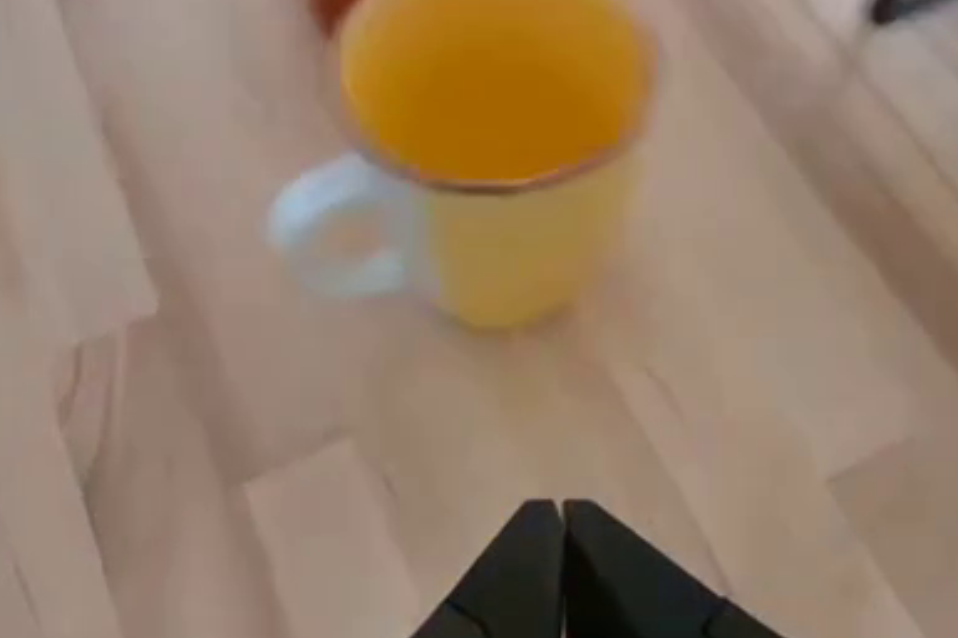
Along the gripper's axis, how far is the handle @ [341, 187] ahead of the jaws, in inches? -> 5.2
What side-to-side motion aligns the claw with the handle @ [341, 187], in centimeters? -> left by 5.2
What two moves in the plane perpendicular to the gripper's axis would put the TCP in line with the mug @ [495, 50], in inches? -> left by 0.4, up by 2.6
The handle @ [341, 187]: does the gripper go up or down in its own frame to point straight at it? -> up
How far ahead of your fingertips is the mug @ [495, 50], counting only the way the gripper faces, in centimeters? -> 17.0
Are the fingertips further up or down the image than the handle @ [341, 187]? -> Down
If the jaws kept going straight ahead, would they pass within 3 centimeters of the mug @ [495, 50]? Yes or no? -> No
